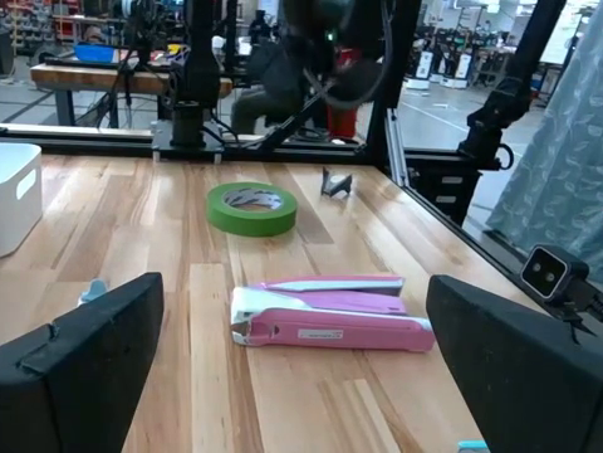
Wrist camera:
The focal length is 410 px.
**Question:** How much farther into the scene does the spot at (416, 149) lie than the spot at (74, 178)?
**Answer:** Roughly 0.310 m

**Question:** Measure the straight-line distance from the spot at (371, 95) to the spot at (447, 388).
**Answer:** Roughly 0.343 m

**Question:** distance camera the spot at (317, 259)
**Answer:** Roughly 0.475 m

